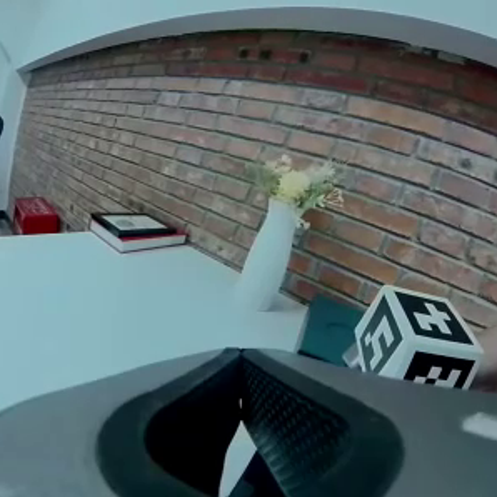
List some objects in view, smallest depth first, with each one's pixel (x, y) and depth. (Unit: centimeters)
- yellow flower bouquet: [314, 185]; 45.9 cm
- white vase: [264, 271]; 52.7 cm
- book: [122, 225]; 64.7 cm
- book: [155, 240]; 67.8 cm
- red box: [30, 214]; 115.7 cm

